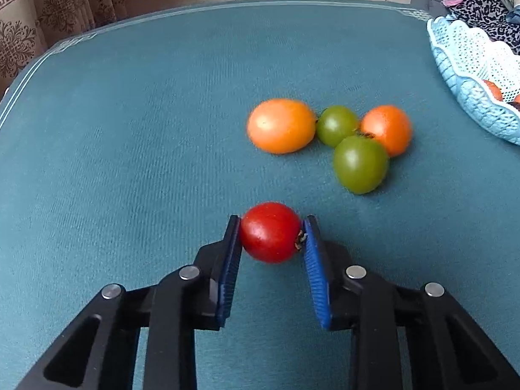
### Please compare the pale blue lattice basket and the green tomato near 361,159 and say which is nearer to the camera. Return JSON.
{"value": "green tomato"}

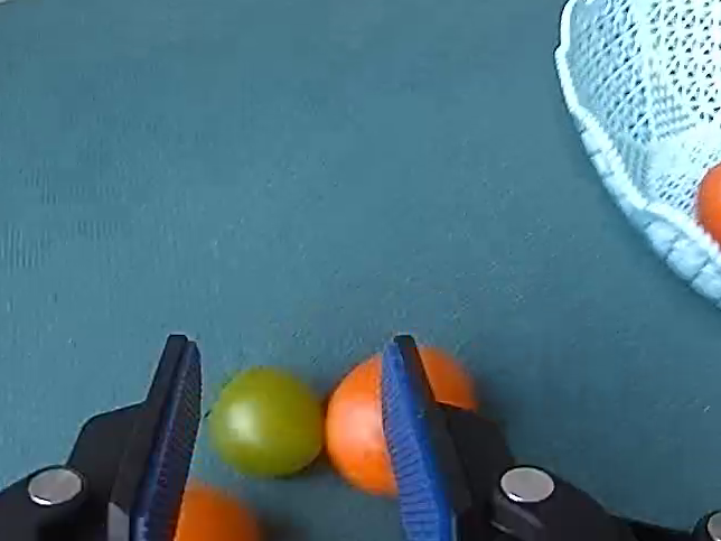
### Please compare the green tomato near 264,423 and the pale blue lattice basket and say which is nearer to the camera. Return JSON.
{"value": "green tomato"}

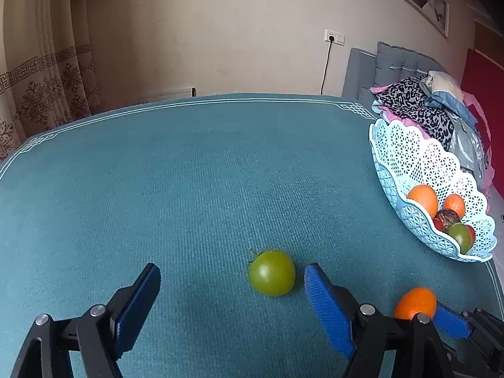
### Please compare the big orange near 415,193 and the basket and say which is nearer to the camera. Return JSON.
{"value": "big orange"}

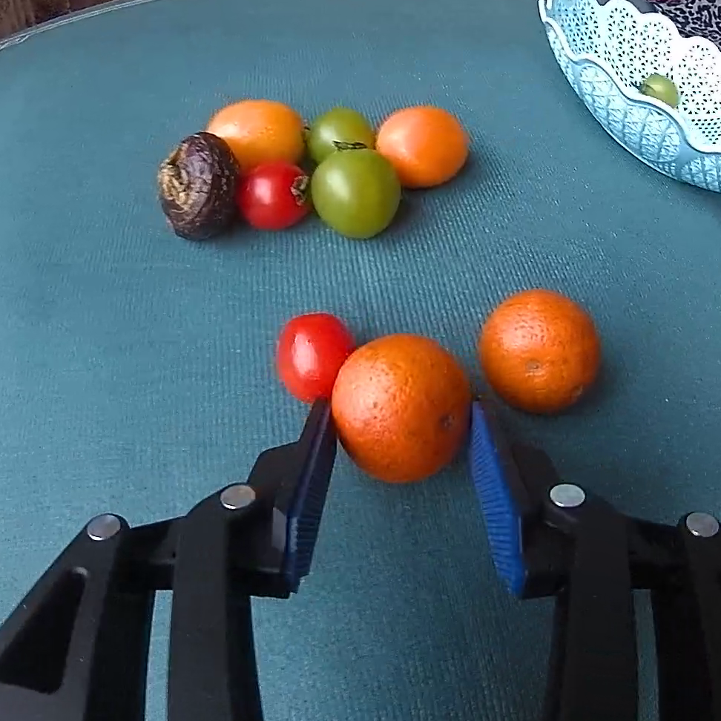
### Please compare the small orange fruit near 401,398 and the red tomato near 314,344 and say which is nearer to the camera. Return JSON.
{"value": "small orange fruit"}

